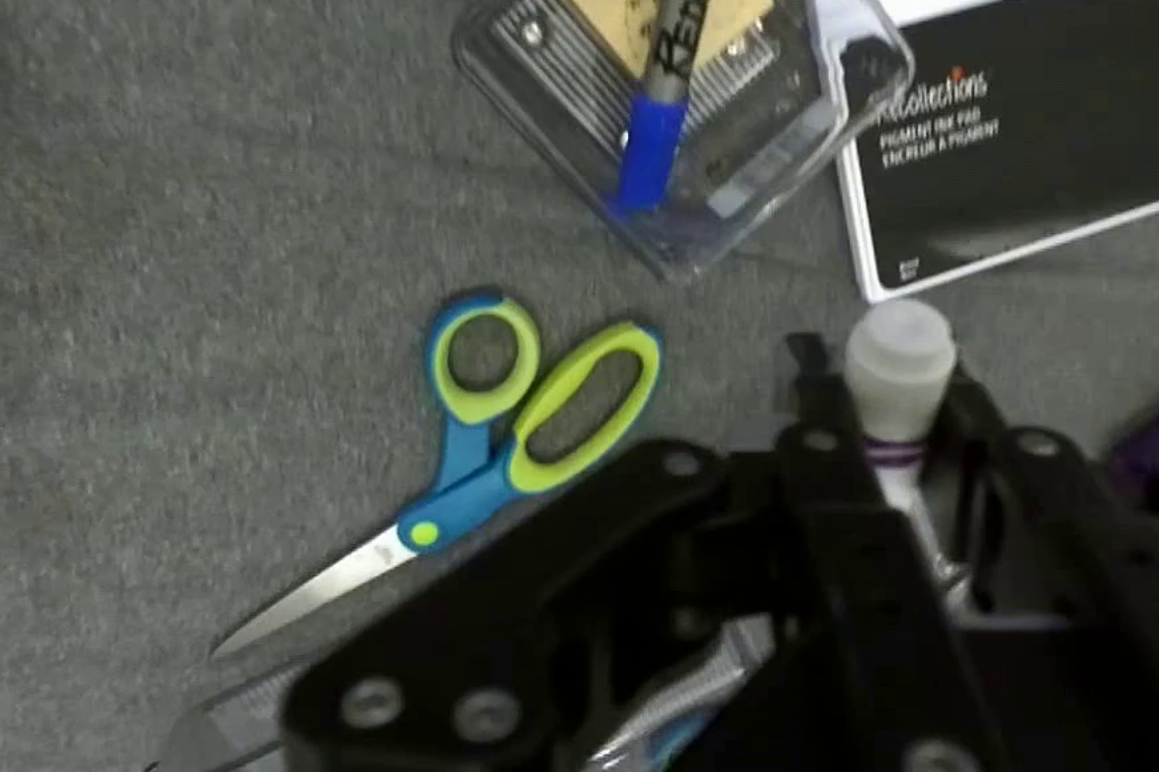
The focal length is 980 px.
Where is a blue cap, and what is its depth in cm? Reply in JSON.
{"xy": [659, 117], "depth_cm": 30.1}
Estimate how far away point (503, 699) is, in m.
0.085
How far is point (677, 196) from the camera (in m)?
0.328
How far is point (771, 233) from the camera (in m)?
0.377
